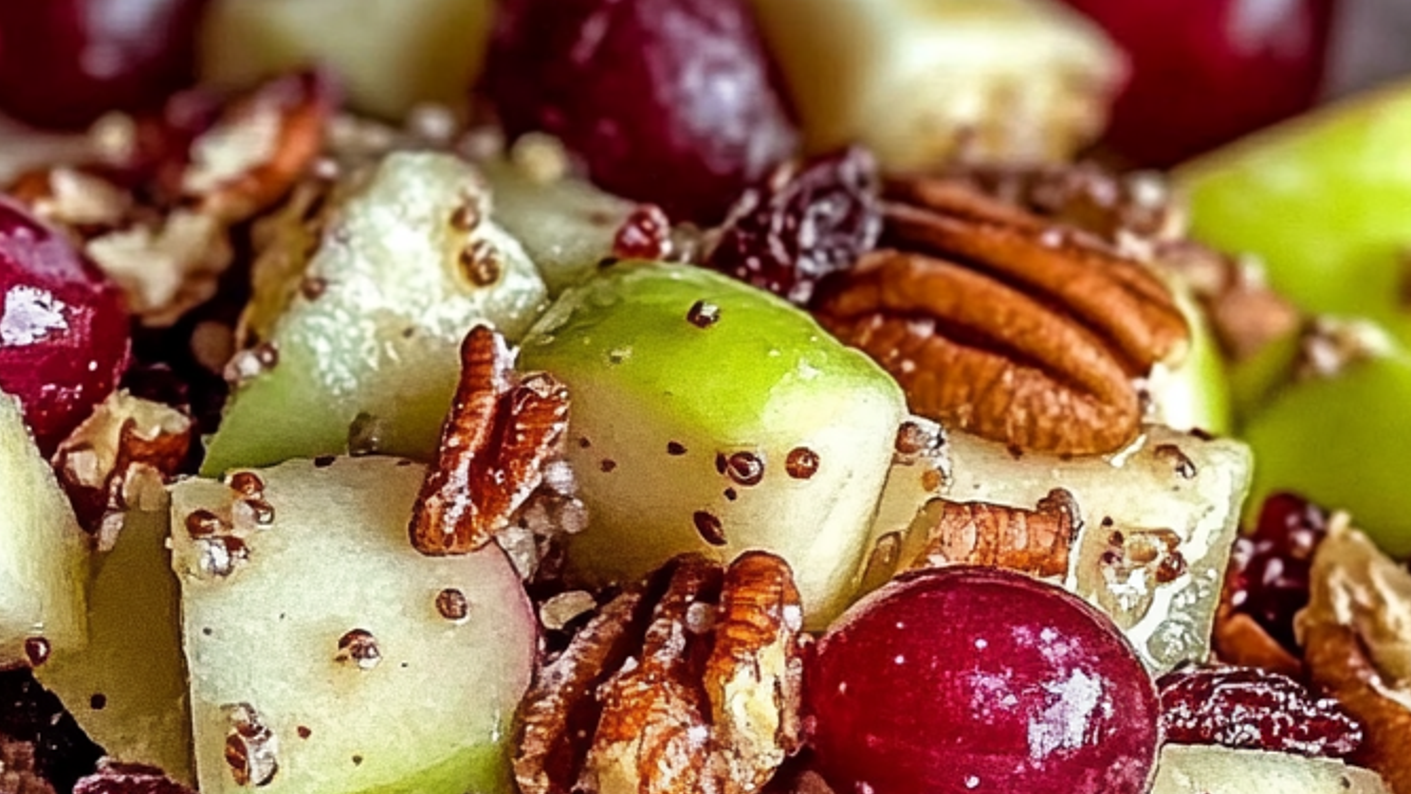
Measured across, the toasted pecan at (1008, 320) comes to 1.6 centimetres.
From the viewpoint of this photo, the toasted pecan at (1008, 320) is 28.9 centimetres away.
